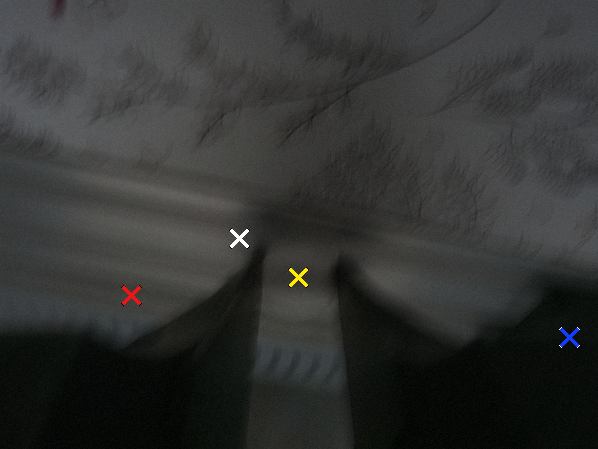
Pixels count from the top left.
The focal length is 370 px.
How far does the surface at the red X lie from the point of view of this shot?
About 17.5 cm.
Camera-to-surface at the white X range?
About 14.3 cm.
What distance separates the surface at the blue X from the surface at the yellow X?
About 10.9 cm.
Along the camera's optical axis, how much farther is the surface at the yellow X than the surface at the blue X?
About 10.5 cm.
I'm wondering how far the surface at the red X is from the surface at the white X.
About 7.2 cm.
